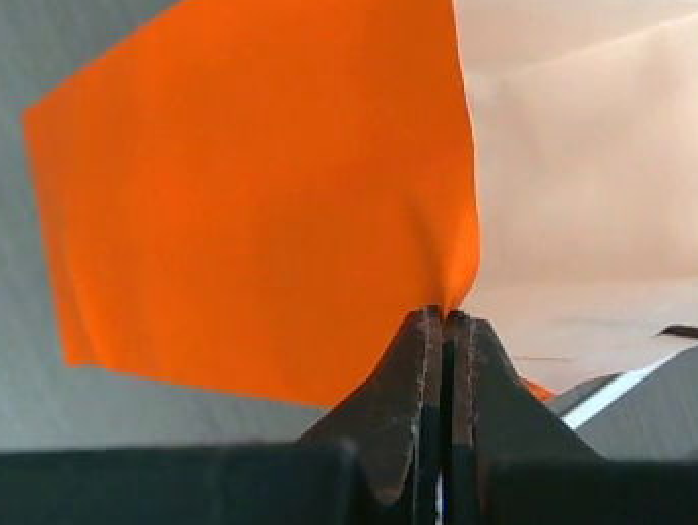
**What's the range from the camera to the spot at [57, 369]?
a. 0.413 m b. 0.230 m**
a. 0.413 m

**Compare the spot at [324, 312] with the spot at [178, 310]: which one is closer to the camera?
a. the spot at [178, 310] b. the spot at [324, 312]**
b. the spot at [324, 312]

**Would the spot at [680, 192] be farther from the viewpoint than the spot at [432, 259]?
a. Yes b. No**
a. Yes

**Is the spot at [680, 523] or the spot at [666, 224] the nearer one?
a. the spot at [666, 224] b. the spot at [680, 523]**
b. the spot at [680, 523]

**How far are the spot at [666, 224] and the spot at [324, 312] from each other?
a. 0.159 m b. 0.233 m c. 0.342 m d. 0.108 m**
a. 0.159 m

